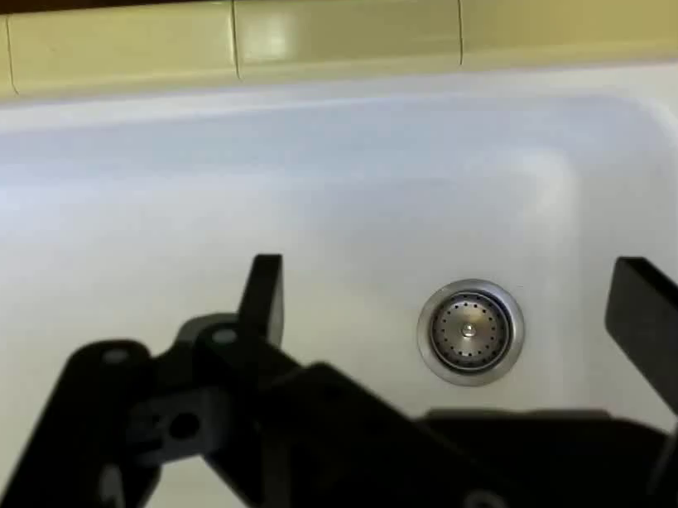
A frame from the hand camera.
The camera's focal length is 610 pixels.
What's the grasp width for the drain near 469,327 in metres?
Answer:
roughly 0.110 m
In this picture, how far from the camera is the drain near 469,327 in metres?
Answer:
roughly 0.628 m
